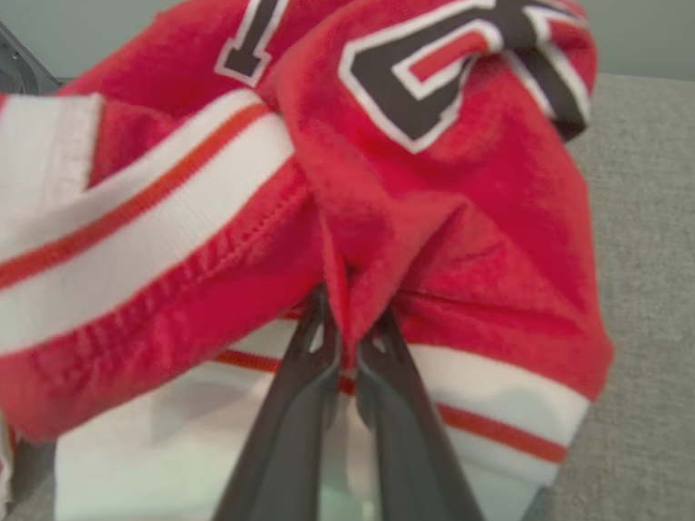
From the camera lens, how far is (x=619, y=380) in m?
0.102

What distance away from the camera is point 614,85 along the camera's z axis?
149mm

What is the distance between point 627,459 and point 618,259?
0.049 metres

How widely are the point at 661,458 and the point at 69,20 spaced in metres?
0.687

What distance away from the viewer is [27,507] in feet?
0.369

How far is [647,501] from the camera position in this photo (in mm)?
90

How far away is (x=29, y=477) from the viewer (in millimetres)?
116

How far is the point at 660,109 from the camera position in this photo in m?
0.140

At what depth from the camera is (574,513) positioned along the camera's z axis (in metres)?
0.091

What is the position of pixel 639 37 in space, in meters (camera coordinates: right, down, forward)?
(0.255, -0.195, 0.391)

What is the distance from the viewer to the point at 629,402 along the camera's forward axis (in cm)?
9.9

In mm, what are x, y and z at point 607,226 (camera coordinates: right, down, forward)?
(70, -9, 121)

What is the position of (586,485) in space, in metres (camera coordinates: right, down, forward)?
(0.051, 0.048, 0.093)

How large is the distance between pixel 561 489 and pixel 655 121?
113 millimetres

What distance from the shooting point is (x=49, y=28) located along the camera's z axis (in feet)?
1.804

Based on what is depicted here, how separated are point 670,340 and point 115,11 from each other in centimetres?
60.9

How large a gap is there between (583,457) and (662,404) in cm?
2.2
